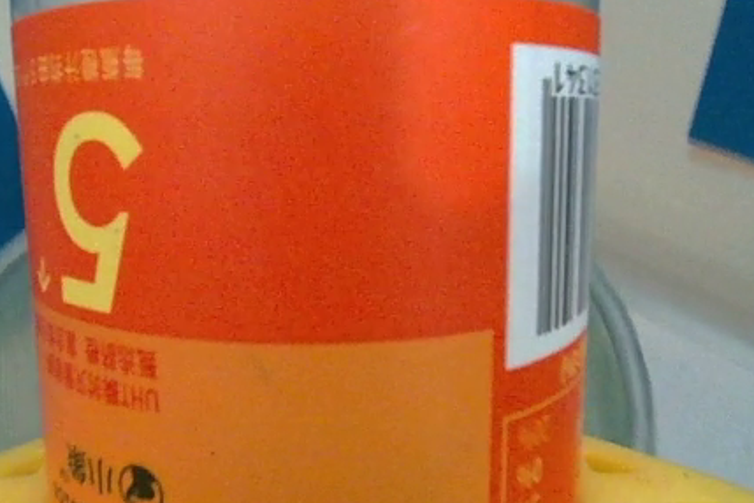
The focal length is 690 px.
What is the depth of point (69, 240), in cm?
5.8
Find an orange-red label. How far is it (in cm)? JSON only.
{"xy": [308, 203], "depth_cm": 5.1}
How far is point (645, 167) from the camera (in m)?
0.594
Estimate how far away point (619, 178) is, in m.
0.618
